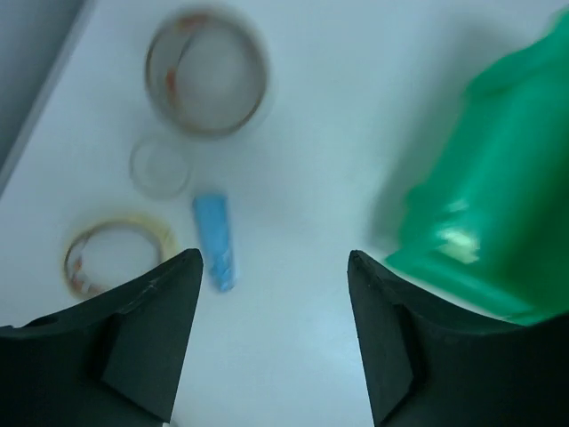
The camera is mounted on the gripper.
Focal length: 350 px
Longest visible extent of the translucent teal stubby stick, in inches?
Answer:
3.2
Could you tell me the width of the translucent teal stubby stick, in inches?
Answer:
1.0
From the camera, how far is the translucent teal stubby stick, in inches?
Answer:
10.6
